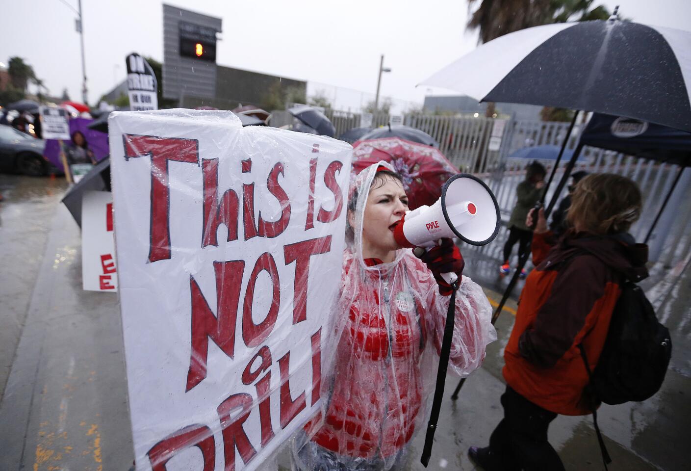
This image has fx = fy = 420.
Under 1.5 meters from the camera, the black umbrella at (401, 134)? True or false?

false

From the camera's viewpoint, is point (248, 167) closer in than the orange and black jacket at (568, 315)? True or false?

true

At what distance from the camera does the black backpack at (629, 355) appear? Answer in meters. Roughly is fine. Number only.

1.40

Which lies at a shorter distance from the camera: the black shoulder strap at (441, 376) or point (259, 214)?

point (259, 214)

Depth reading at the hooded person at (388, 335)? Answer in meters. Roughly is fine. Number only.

1.22

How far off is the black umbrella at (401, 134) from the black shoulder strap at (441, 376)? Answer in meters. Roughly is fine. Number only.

2.77

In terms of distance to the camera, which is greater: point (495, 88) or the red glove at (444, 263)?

point (495, 88)

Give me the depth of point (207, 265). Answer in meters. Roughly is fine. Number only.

0.87

